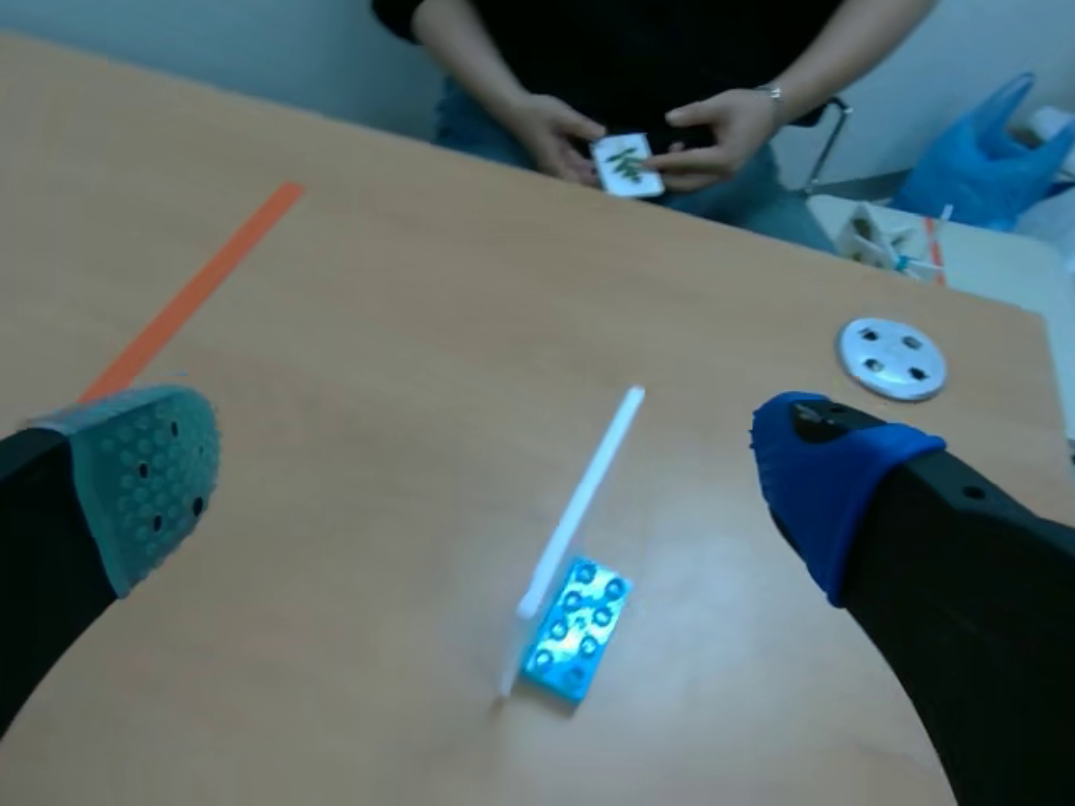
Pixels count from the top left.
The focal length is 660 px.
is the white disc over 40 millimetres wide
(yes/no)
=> yes
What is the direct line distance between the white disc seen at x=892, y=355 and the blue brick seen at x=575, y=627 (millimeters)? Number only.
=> 310
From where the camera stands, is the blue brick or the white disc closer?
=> blue brick
